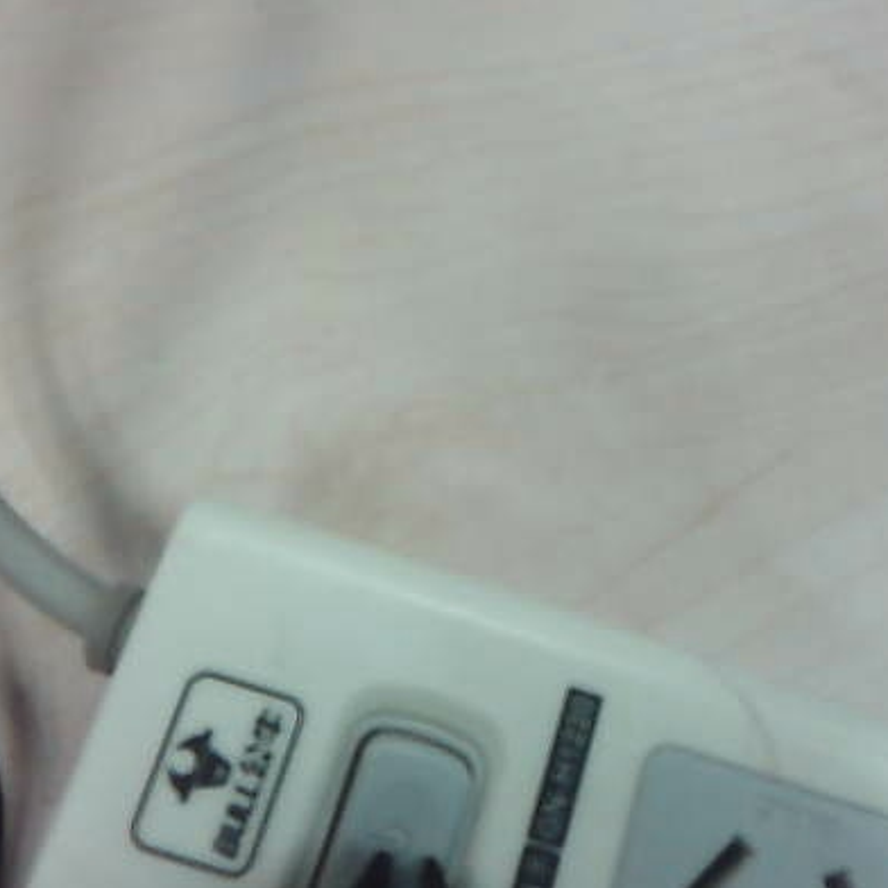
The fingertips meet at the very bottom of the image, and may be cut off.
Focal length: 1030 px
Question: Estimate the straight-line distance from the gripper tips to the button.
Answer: Looks like 0.8 centimeters.

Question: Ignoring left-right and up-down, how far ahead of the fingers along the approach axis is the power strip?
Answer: Estimated 0.8 centimeters.

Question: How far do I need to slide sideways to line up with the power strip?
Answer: It's 2.5 centimeters to the right.

